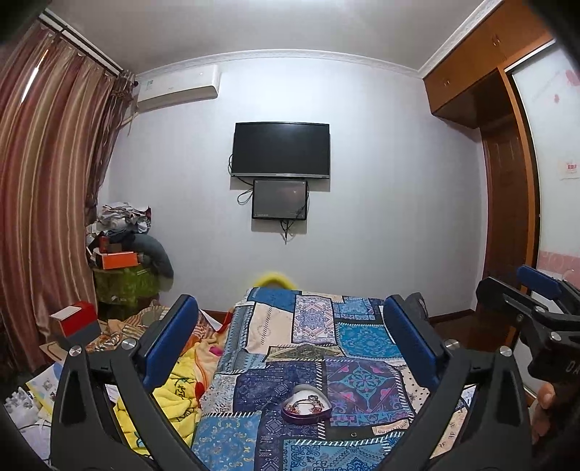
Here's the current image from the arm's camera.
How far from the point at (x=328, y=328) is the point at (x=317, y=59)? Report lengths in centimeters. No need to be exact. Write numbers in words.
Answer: two hundred thirteen centimetres
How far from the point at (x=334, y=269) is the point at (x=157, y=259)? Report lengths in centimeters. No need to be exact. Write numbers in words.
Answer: one hundred thirty-nine centimetres
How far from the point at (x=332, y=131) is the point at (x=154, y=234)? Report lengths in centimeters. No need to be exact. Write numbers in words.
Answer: one hundred seventy-two centimetres
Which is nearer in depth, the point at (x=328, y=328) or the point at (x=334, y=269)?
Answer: the point at (x=328, y=328)
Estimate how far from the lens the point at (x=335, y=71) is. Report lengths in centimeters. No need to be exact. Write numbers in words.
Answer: one hundred fifty-nine centimetres
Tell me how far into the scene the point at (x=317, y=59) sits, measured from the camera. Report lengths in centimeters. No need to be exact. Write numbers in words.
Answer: one hundred fifty-eight centimetres
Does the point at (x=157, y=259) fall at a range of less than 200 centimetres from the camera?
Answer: yes
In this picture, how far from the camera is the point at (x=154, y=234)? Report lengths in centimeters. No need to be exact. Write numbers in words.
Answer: one hundred sixty-six centimetres
